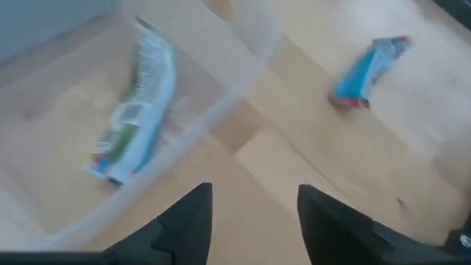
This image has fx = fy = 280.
Prompt: how should u move the fingers to reach the green-white bar at (134, 102) (side, height, depth)
A: right 77 mm / down 23 mm / forward 91 mm
B: left 77 mm / down 23 mm / forward 91 mm
C: left 77 mm / up 23 mm / forward 91 mm
D: right 77 mm / up 23 mm / forward 91 mm
Response: C

